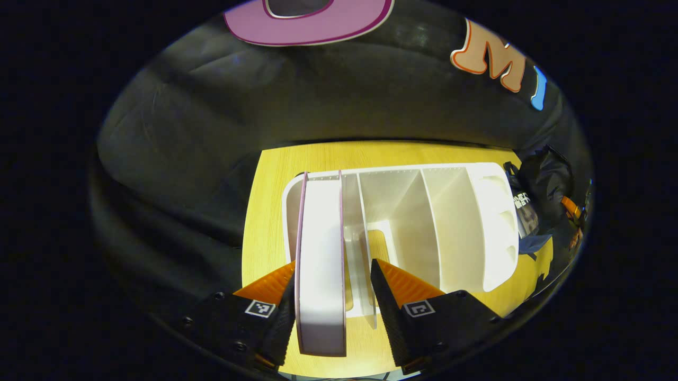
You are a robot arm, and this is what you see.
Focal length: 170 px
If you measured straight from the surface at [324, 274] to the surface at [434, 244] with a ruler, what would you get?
14.2 cm
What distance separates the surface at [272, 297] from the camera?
7.7 cm
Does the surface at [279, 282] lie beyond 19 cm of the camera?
no
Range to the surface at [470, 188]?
18.9 cm
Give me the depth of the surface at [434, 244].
17.2 cm
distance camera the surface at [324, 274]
10.2 cm
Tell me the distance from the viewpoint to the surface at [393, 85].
24.0 cm
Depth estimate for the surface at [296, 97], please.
26.5 cm
